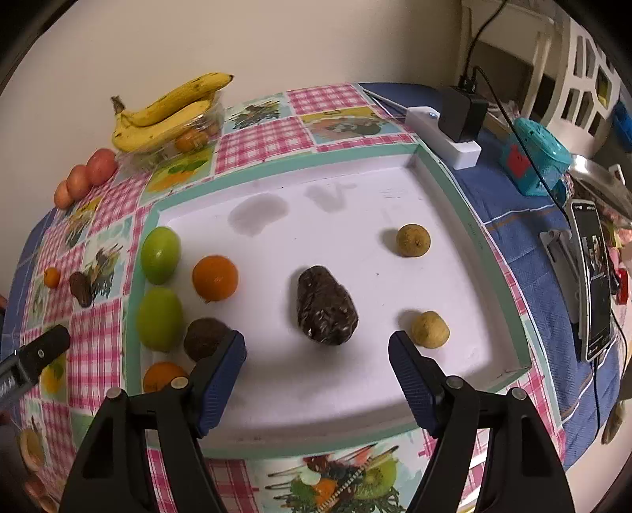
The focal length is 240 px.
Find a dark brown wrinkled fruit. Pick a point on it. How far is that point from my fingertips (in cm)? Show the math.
Where the fingertips would meet: pixel (317, 338), depth: about 12.9 cm
Dark brown wrinkled fruit: pixel (328, 316), depth: about 13.7 cm
Forward = object depth - fingertip depth = 13.7 - 12.9 = 0.8 cm
Right of the fingertips: about 0.6 cm
Down from the fingertips: about -1.1 cm
Distance = sqrt(forward^2 + right^2 + down^2) = sqrt(0.8^2 + 0.6^2 + (-1.1)^2) = 1.5 cm
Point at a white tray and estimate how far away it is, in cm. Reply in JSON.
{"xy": [301, 396], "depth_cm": 14.5}
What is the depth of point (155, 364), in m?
0.135
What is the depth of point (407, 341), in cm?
9.7
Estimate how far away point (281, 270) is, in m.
0.188
